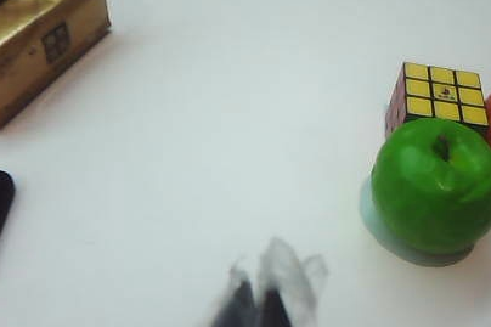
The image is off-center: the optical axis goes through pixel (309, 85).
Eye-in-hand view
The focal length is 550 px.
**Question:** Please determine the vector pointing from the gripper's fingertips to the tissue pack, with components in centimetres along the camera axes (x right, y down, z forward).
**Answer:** (-19.1, -6.7, 27.2)

